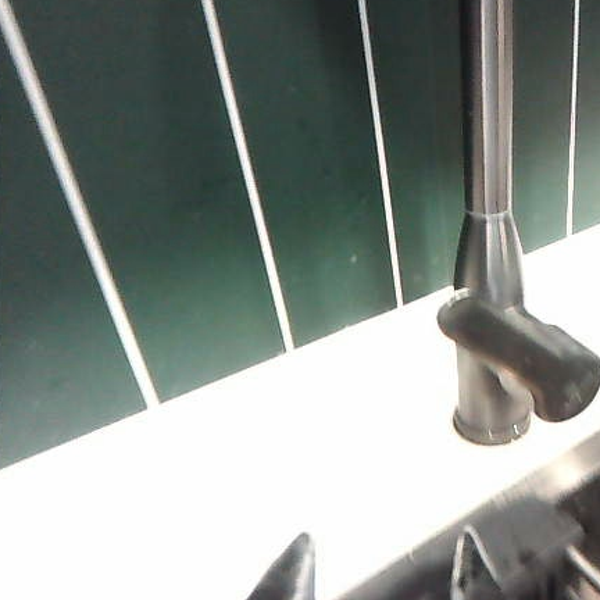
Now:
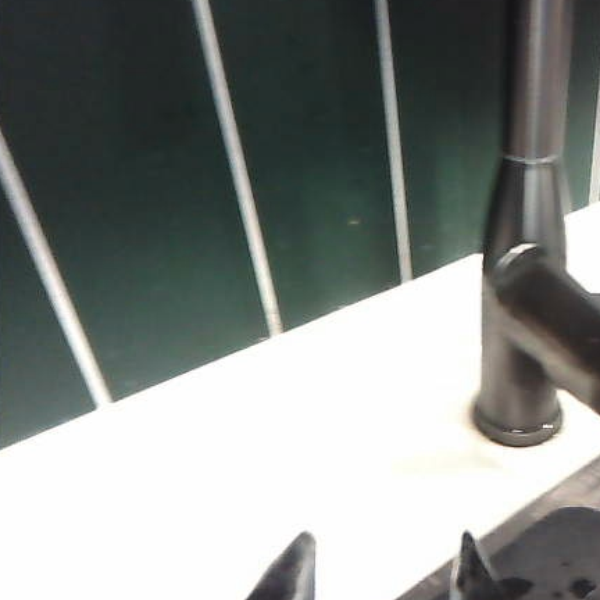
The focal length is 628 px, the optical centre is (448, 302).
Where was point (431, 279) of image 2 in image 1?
[420, 305]
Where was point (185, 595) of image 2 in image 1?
[214, 558]
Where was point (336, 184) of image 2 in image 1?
[338, 229]
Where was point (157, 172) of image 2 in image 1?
[197, 226]
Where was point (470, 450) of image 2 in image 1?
[449, 449]
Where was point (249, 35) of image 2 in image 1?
[268, 120]
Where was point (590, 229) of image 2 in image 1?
[562, 260]
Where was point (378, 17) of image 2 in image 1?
[370, 99]
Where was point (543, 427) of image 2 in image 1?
[512, 428]
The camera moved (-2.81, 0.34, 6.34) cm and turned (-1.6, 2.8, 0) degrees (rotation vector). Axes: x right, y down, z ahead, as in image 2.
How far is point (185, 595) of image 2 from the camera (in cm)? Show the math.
Same point in image 1: (214, 558)
Lens distortion: small
With the camera's turn undone = (214, 558) rotated by (1.6, -2.8, 0) degrees = (181, 543)
Disparity in y = 543 - 595 = -52 px
Pixels from centre = 543 - 302 = 241 px
Depth = (focal length * move down - pixels from centre * move ahead) / disparity = (628 * 0.34 - 241 * 6.34) / (-52) = (213.52 - 1527.94) / (-52) = -1314.42 / (-52) = 25.3 cm
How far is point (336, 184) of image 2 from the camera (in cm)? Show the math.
Same point in image 1: (338, 229)
Lens distortion: small
With the camera's turn undone = (338, 229) rotated by (1.6, -2.8, 0) degrees = (306, 210)
Disparity in x = 306 - 336 = -30 px
Pixels from centre = 306 - 448 = -142 px
Depth = (focal length * move right - pixels from centre * move ahead) / disparity = (628 * (-2.81) - (-142) * 6.34) / (-30) = (-1764.68 - (-900.28)) / (-30) = -864.4 / (-30) = 28.8 cm
